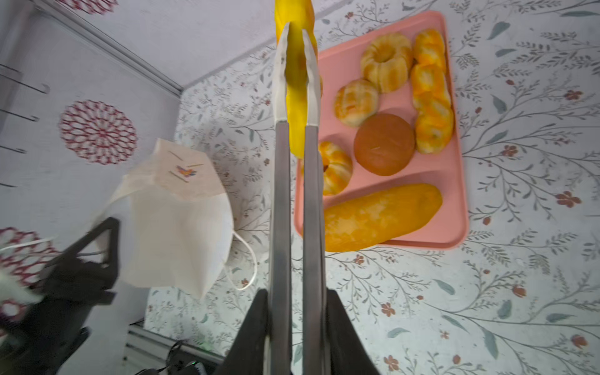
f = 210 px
- width across the yellow pastry at pixel [386, 60]: 8.6 centimeters
- measured depth of the pink tray: 31.7 centimeters
